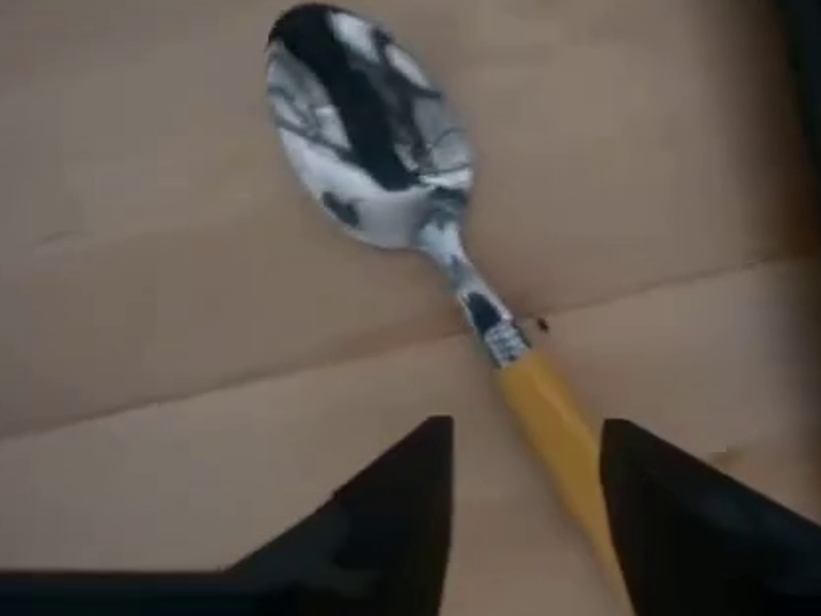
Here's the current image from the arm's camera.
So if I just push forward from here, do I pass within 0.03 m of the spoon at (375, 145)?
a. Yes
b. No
b
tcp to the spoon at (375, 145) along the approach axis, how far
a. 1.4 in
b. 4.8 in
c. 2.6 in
c
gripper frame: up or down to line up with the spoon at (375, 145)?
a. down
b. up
b
